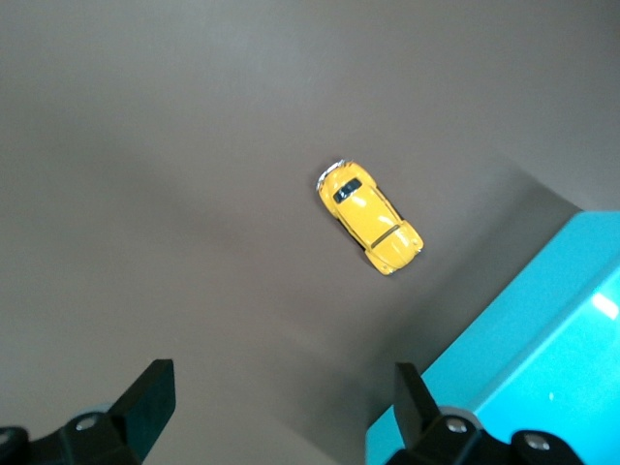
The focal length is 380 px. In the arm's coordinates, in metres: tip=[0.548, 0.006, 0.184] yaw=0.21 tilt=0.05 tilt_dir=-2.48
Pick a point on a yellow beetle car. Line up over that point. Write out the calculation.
Yellow beetle car: at (350, 193)
Going straight down, the gripper lands at: (308, 269)
Offset right in the image ≈ 0.038 m
Offset up in the image ≈ 0.072 m
Image right, in the arm's axes = (cos(yaw), sin(yaw)) = (cos(0.21), sin(0.21)) = (0.978, 0.208)
Image up, in the arm's axes = (-sin(yaw), cos(yaw)) = (-0.208, 0.978)
Move = offset right · image right + offset up · image up = 0.038 · (0.978, 0.208) + 0.072 · (-0.208, 0.978) = (0.022, 0.078) m
Target = tip + move = (0.548, 0.006) + (0.022, 0.078) = (0.570, 0.084) m
Length of the move = √(0.022² + 0.078²) = 0.081 m
Already lined up (within 0.02 m)? 0.081 ≥ 0.02, so no
